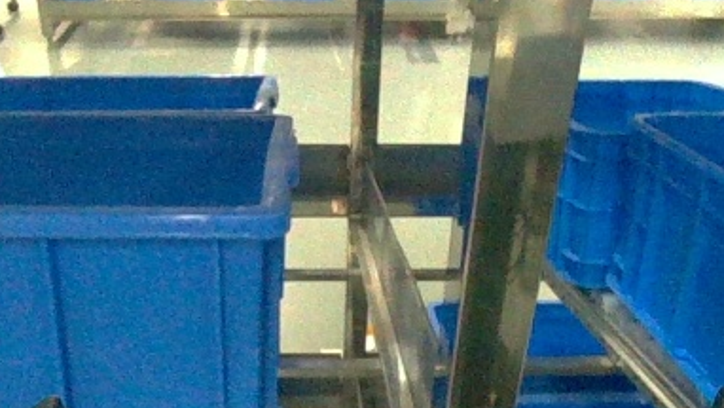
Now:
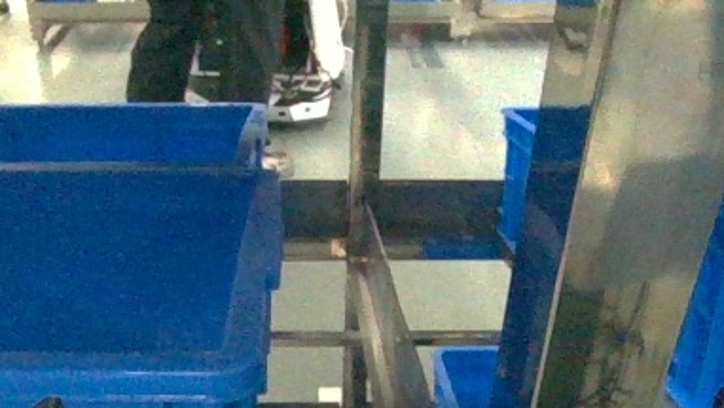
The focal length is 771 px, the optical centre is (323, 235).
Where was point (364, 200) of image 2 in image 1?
[364, 161]
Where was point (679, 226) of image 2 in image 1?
[559, 67]
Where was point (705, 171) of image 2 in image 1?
[572, 30]
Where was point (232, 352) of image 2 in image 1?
[268, 205]
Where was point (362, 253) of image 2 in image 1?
[362, 208]
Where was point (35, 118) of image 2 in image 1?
[70, 86]
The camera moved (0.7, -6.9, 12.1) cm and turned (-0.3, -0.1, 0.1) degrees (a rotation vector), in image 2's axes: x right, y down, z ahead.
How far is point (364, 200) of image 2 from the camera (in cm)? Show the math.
Same point in image 1: (364, 161)
Lens distortion: small
With the camera's turn undone = (364, 161) rotated by (0.3, 0.1, -0.1) degrees = (365, 157)
Disparity in y = 157 - 200 = -43 px
Pixels from centre = 157 - 235 = -78 px
Depth = (focal length × move down - pixels from centre × move ahead) / disparity = (771 × (-6.9) - (-78) × 12.1) / (-43) = (-5319.9 - (-943.8)) / (-43) = -4376.1 / (-43) = 101.8 cm
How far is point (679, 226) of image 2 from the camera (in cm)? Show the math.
Same point in image 1: (559, 67)
Lens distortion: small
With the camera's turn undone = (559, 67) rotated by (0.3, 0.1, -0.1) degrees = (560, 62)
Disparity in y = 62 - 226 = -164 px
Pixels from centre = 62 - 235 = -173 px
Depth = (focal length × move down - pixels from centre × move ahead) / disparity = (771 × (-6.9) - (-173) × 12.1) / (-164) = (-5319.9 - (-2093.3)) / (-164) = -3226.6 / (-164) = 19.7 cm
